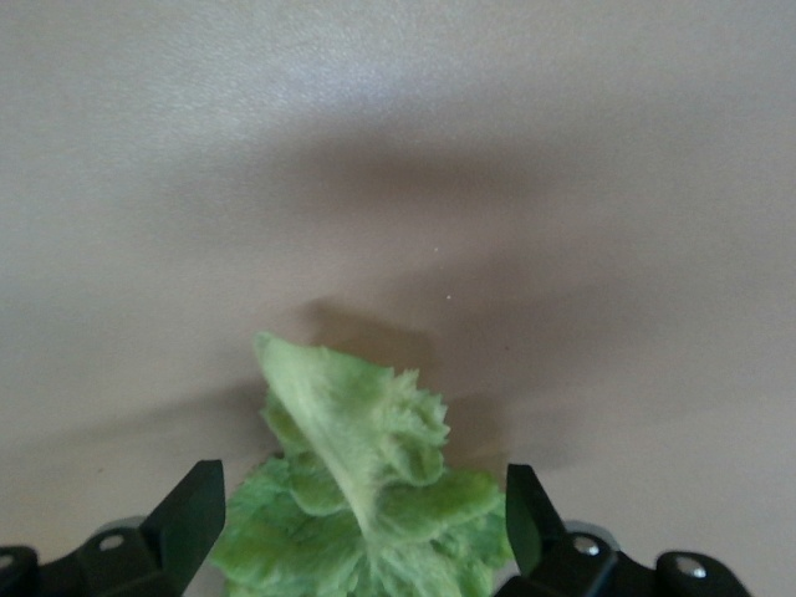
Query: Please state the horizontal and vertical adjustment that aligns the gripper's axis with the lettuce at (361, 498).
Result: Left by 0.2 cm, down by 0.5 cm
